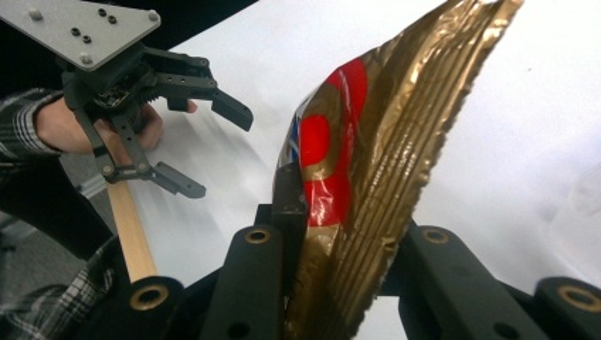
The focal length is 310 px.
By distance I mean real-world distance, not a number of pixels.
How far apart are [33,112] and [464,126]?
0.389 m

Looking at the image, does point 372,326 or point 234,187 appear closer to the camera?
point 372,326

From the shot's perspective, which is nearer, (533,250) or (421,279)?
(421,279)

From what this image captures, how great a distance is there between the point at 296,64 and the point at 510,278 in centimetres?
28.8

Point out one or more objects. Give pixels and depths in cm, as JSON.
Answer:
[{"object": "bag", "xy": [367, 163], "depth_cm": 6.4}]

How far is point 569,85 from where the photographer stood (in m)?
0.262

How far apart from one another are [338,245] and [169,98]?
0.778 ft

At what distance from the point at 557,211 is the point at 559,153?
5.1 cm

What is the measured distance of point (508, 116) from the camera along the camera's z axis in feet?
0.847

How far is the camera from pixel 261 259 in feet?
0.217

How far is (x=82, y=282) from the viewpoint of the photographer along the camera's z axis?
31.9 cm

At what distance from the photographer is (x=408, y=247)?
7.4 centimetres

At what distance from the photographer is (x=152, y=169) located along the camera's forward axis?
0.227m

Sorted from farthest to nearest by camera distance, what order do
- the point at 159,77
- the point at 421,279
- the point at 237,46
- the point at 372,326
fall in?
the point at 237,46 → the point at 159,77 → the point at 372,326 → the point at 421,279

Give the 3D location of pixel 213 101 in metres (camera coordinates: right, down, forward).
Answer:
(-0.074, -0.060, 0.265)

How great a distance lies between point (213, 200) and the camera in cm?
28.2

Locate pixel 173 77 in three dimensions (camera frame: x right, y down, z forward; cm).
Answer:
(-10.4, -7.7, 25.3)

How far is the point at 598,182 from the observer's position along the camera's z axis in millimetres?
178
